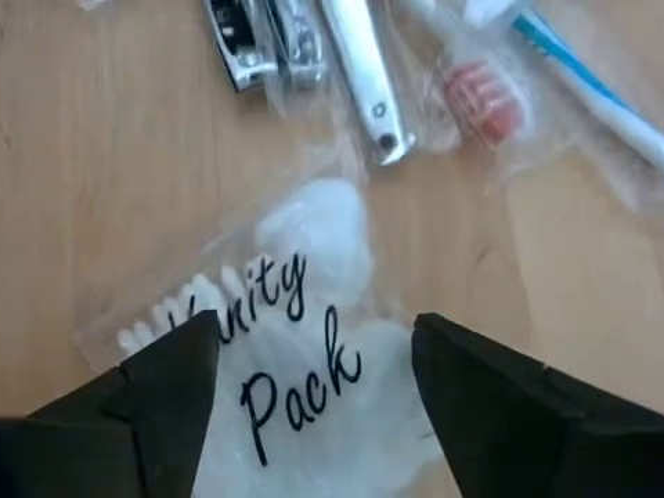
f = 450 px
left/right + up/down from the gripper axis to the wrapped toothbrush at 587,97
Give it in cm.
Aligning the claw with the wrapped toothbrush at 587,97 in the end effector's frame takes 9.6 centimetres to the right and 5.2 centimetres up.

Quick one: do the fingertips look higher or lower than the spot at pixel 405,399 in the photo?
In the photo, the fingertips appear higher than the spot at pixel 405,399.

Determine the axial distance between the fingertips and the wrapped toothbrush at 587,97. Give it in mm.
Roughly 62 millimetres.

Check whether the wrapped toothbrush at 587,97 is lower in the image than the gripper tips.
No.

